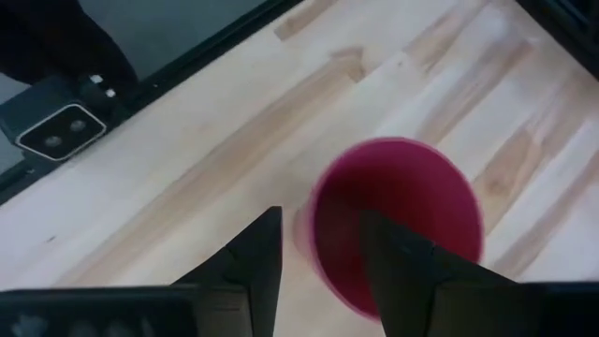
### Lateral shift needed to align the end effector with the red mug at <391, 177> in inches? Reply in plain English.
About 1.7 inches right.

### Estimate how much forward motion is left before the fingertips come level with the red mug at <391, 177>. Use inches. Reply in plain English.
Approx. 2.6 inches.

